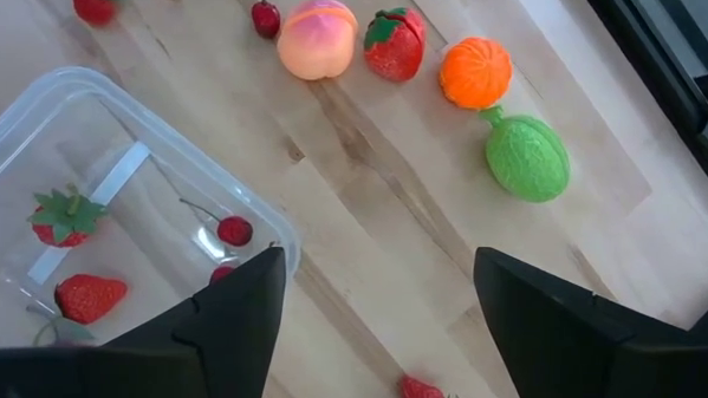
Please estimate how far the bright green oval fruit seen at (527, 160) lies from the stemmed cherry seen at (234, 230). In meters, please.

0.211 m

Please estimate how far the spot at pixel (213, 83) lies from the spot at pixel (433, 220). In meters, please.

0.194 m

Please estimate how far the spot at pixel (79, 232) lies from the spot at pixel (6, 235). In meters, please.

0.063 m

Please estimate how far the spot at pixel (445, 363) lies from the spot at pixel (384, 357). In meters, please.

0.049 m

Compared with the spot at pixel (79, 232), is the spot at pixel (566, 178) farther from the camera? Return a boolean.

true

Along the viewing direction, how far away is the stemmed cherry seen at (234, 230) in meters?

0.261 m

